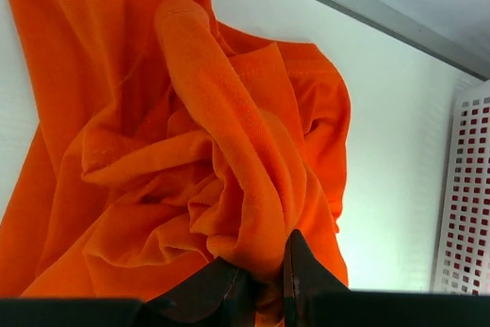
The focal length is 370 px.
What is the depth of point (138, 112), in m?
0.214
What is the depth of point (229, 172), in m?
0.129
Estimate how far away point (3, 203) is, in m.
0.186
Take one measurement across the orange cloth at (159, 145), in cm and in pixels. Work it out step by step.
Real size ≈ 21.4 cm
Opposite edges: (34, 138), (345, 156)
Size in pixels = √((345 - 34)² + (156 - 138)²) = 312 px
